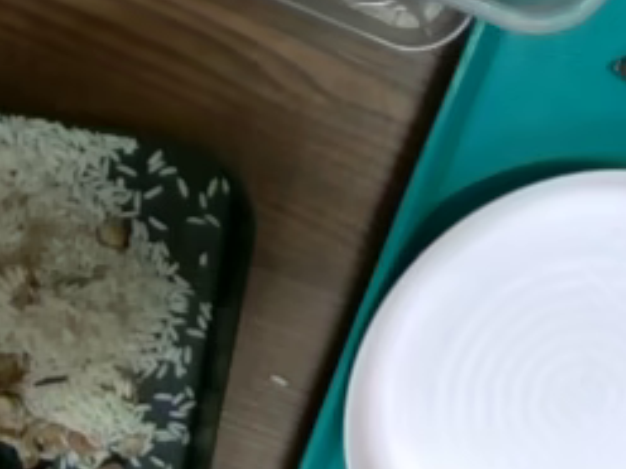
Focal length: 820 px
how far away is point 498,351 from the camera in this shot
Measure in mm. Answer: 301 millimeters
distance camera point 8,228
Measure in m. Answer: 0.284 meters
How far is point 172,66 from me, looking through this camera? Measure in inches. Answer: 11.0 inches
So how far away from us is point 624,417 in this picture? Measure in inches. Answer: 12.2 inches
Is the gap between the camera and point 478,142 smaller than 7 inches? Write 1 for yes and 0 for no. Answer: 0
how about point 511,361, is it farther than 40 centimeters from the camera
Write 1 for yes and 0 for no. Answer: 0
